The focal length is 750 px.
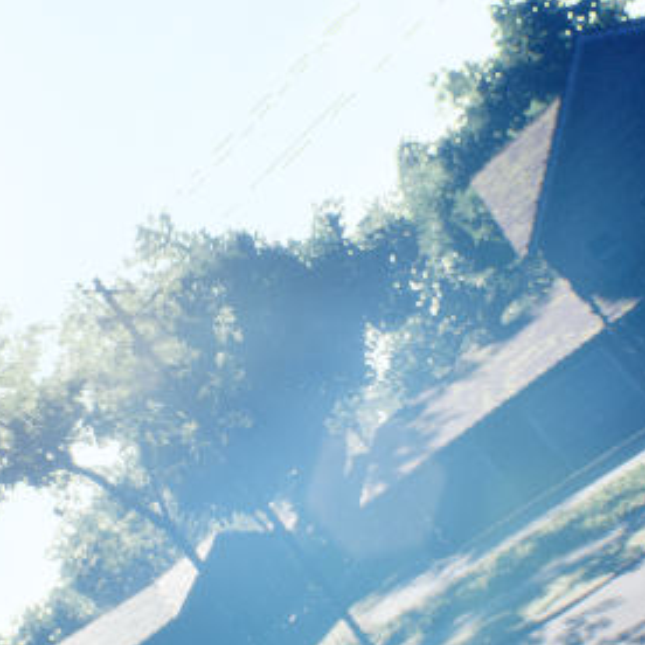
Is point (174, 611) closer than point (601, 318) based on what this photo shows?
No

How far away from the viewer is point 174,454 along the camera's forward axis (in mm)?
28154

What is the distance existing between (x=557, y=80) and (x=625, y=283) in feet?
145

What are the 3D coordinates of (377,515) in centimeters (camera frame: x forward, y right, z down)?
(5157, 360, 1363)

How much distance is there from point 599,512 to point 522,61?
5545 cm

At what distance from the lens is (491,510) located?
28.3 m

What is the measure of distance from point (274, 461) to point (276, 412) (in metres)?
5.38

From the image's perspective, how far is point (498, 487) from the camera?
28.2 m

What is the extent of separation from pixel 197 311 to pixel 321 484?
53.6ft

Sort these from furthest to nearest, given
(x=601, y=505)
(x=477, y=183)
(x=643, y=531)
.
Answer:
(x=477, y=183), (x=601, y=505), (x=643, y=531)

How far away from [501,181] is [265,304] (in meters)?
31.1

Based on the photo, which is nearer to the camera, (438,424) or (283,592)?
(438,424)

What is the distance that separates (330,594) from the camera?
16.5 meters

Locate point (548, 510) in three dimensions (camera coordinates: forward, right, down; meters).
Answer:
(24.07, 6.95, 6.07)

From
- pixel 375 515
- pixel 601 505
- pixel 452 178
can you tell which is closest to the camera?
pixel 601 505

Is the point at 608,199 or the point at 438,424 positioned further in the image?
the point at 438,424

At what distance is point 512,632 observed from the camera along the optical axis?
14.6 meters

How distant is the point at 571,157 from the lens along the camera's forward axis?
87.9 feet

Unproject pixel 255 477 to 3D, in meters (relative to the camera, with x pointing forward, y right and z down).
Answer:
(52.11, -4.92, 11.27)

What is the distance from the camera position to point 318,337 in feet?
189

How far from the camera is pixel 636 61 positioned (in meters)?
26.0

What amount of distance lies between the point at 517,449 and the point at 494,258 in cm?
3866

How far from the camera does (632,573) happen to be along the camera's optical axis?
13.7 meters
